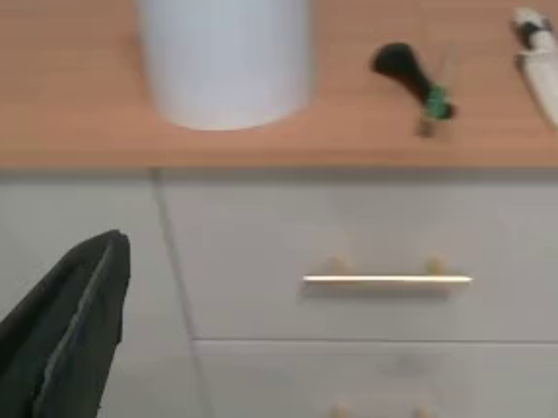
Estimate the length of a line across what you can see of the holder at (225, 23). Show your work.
Physical size ≈ 13.9 cm
Edge pixels: (141, 27), (312, 19)
Apparent size = √((312 − 141)² + (27 − 19)²) = 171 px
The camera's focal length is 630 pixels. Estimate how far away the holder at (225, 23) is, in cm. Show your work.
Distance = focal length × physical size ÷ apparent size = 630 × 13.9 ÷ 171 = 51.2 cm
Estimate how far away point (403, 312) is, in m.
0.659
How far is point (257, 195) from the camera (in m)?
0.560
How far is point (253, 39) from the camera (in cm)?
49.4
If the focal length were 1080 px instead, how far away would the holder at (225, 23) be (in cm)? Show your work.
Distance = focal length × physical size ÷ apparent size = 1080 × 13.9 ÷ 171 = 87.8 cm
